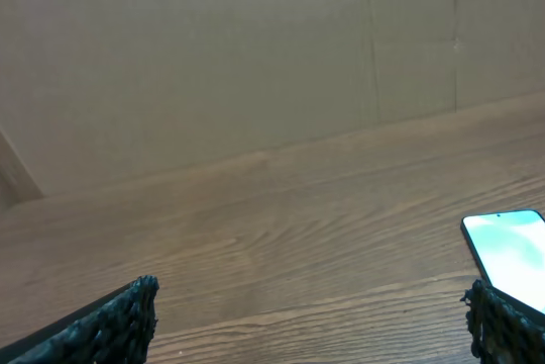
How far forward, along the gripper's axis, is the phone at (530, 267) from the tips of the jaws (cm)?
14.6 cm
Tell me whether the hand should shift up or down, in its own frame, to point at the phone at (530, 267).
down
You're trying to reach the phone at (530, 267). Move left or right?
right
